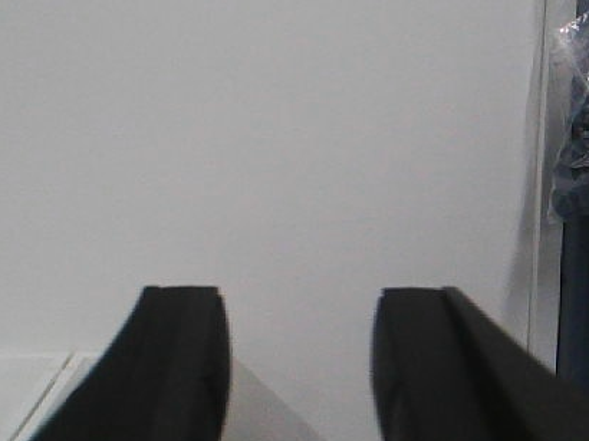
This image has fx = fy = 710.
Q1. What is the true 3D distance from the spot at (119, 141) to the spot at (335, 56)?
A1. About 9.0 inches

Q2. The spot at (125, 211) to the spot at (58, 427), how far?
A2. About 25.8 inches

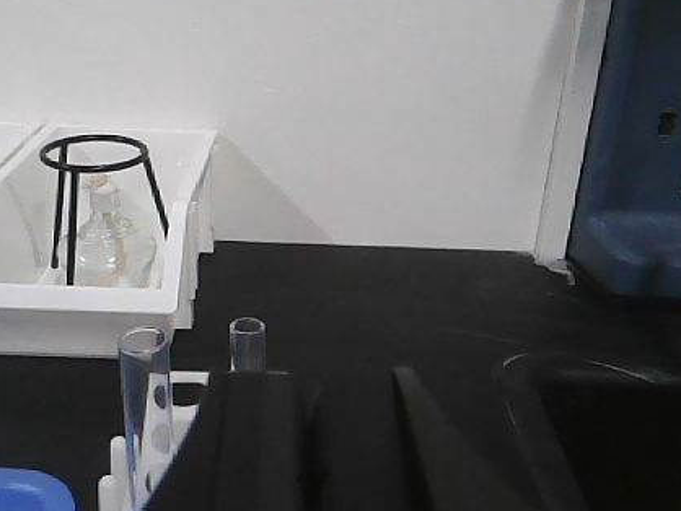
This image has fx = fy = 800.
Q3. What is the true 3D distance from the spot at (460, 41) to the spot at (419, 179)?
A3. About 5.3 inches

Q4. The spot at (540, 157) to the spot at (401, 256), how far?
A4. About 6.3 inches

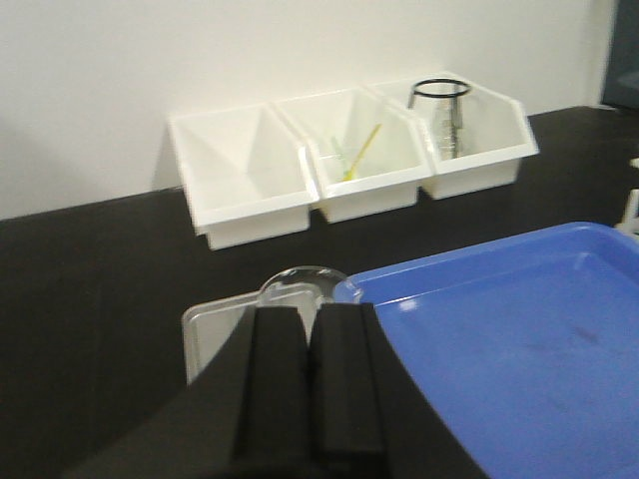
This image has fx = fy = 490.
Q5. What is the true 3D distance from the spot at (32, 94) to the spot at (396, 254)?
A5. About 20.6 inches

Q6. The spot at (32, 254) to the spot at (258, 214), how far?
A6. About 12.0 inches

